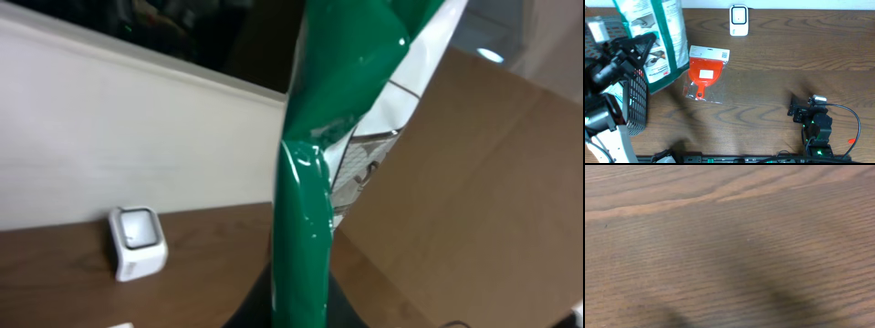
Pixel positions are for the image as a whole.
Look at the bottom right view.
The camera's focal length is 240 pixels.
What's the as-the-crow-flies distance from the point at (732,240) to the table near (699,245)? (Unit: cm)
Estimated: 3.0 cm.
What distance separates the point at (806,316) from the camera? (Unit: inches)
7.0 in or so.
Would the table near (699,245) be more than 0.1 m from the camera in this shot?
yes
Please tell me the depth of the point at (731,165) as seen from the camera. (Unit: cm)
About 29.6 cm from the camera.
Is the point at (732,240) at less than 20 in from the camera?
yes
